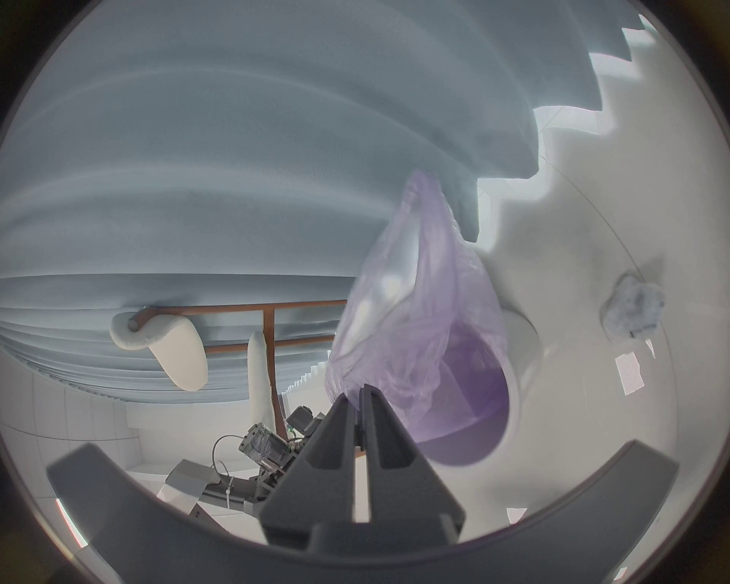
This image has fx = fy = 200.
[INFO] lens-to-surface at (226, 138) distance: 14 cm
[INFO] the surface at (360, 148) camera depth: 21 cm
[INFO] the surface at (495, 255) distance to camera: 37 cm
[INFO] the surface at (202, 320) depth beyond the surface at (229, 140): 35 cm
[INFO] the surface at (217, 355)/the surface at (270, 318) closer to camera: The surface at (270, 318)
